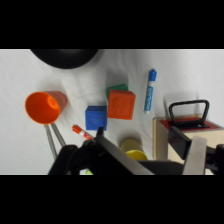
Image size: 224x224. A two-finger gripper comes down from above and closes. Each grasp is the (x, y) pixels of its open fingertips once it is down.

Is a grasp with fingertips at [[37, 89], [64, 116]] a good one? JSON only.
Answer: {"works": true}

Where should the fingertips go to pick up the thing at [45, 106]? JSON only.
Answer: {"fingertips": [[38, 89], [58, 120]]}

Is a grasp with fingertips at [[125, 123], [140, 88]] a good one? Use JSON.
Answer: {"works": true}

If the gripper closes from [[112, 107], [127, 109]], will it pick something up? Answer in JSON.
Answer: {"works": false, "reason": "too_narrow"}

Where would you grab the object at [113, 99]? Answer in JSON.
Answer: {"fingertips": [[103, 102], [136, 105]]}

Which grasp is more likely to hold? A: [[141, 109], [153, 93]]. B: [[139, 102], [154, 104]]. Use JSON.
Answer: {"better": "B", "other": "slips"}

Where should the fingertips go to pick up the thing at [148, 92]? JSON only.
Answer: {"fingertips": [[142, 91], [155, 92]]}

